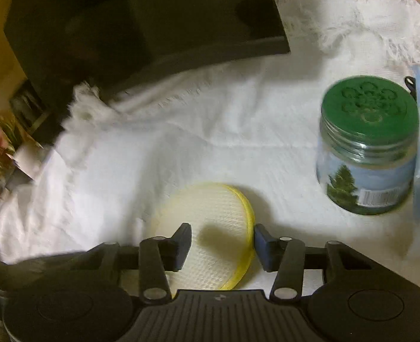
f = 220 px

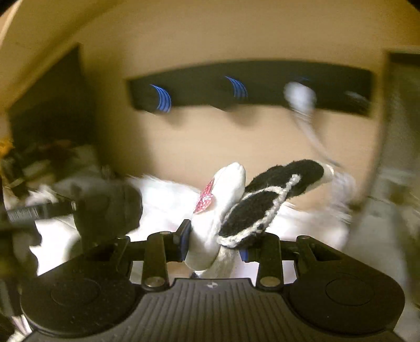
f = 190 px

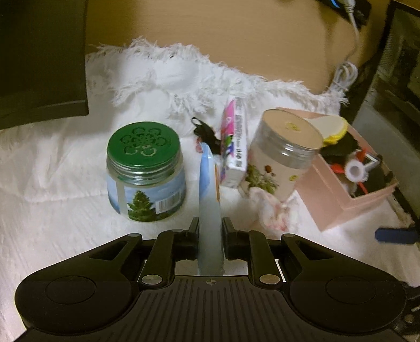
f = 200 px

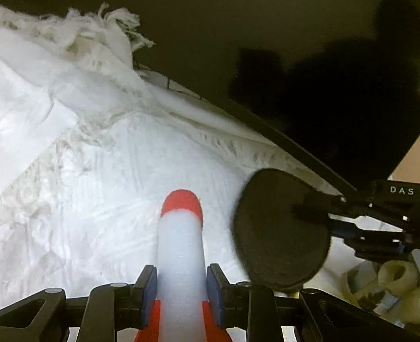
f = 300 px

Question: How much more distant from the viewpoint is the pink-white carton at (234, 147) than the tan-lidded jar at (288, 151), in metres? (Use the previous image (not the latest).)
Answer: 0.045

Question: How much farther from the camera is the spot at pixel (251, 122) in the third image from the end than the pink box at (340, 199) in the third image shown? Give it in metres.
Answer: 0.141

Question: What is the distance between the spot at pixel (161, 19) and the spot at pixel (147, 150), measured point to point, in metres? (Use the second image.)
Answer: 0.301

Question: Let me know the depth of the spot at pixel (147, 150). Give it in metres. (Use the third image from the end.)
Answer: 0.446

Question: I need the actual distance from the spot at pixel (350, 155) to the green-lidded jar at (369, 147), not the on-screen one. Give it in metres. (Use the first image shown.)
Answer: 0.012

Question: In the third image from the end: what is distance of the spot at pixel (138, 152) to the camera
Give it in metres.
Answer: 0.459

